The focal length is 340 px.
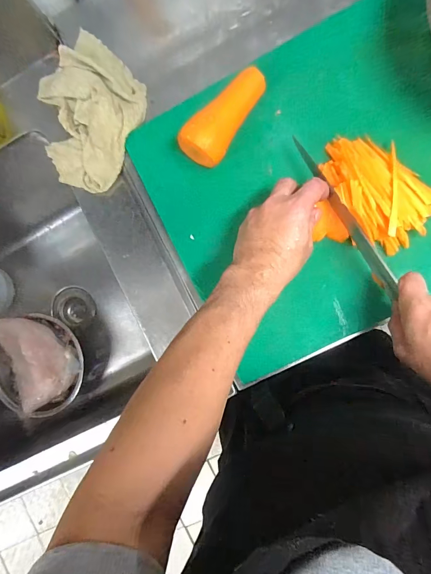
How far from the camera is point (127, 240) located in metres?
0.51

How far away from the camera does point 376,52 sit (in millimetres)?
425

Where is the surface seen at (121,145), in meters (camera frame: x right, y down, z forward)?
(-0.130, -0.195, 0.470)

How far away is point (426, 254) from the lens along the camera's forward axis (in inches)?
16.58

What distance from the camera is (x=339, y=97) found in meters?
0.44

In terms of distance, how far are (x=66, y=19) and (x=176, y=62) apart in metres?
0.18

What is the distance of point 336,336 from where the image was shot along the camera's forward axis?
0.44 m

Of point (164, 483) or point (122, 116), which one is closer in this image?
point (164, 483)

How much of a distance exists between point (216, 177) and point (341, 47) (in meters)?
0.22

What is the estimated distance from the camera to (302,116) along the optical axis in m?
0.44

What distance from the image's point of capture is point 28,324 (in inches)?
30.28

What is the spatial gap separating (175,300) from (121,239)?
124mm

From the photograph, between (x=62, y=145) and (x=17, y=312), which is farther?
(x=17, y=312)

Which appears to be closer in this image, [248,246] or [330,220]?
[248,246]

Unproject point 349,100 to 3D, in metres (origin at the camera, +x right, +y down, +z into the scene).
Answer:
(0.172, -0.239, 0.437)

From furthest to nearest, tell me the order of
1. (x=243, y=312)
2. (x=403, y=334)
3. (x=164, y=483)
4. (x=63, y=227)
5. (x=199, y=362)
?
(x=63, y=227)
(x=403, y=334)
(x=243, y=312)
(x=199, y=362)
(x=164, y=483)

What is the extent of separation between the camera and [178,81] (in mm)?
477

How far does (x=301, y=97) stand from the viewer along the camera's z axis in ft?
1.45

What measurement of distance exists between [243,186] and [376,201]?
16.3cm

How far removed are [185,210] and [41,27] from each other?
1.129 feet

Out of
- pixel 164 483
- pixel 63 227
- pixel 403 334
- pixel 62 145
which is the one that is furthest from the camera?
pixel 63 227

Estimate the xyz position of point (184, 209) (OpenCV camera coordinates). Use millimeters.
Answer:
(-41, -104, 456)

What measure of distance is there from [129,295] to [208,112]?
0.904ft
